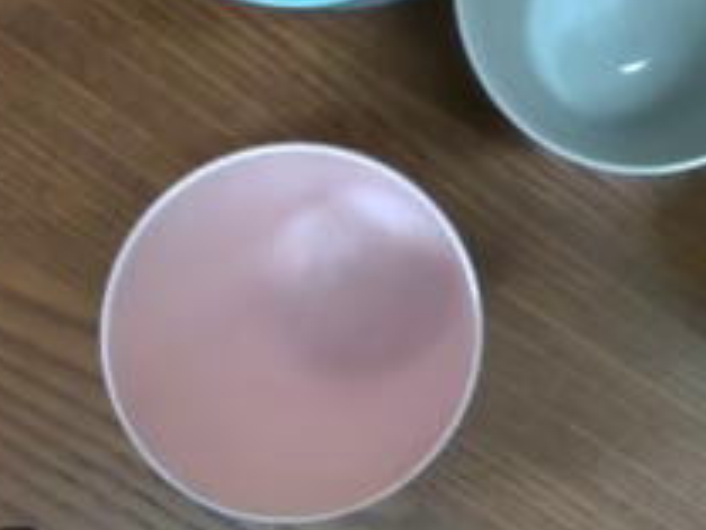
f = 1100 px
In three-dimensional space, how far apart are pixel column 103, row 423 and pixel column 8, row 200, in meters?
As the crow flies, pixel column 103, row 423 to pixel column 8, row 200 is 0.067 m.
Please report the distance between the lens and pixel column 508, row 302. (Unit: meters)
The camera is separated from pixel column 508, row 302 by 0.305 m.
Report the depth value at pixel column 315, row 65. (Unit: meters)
Relative to the camera, pixel column 315, row 65 sits at a depth of 0.309 m.
